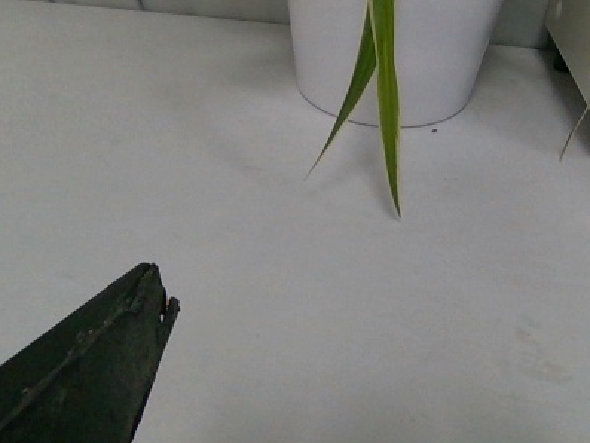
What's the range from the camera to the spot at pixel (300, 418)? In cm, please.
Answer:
Its depth is about 23.8 cm.
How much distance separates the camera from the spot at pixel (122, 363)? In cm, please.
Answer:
It's about 8.8 cm away.
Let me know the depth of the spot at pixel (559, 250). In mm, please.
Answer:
Around 316 mm.
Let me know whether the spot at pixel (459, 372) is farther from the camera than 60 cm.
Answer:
nope
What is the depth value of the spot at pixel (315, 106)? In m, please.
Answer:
0.436 m from the camera.
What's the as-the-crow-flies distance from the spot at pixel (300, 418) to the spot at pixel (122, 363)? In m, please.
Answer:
Straight line: 0.162 m.
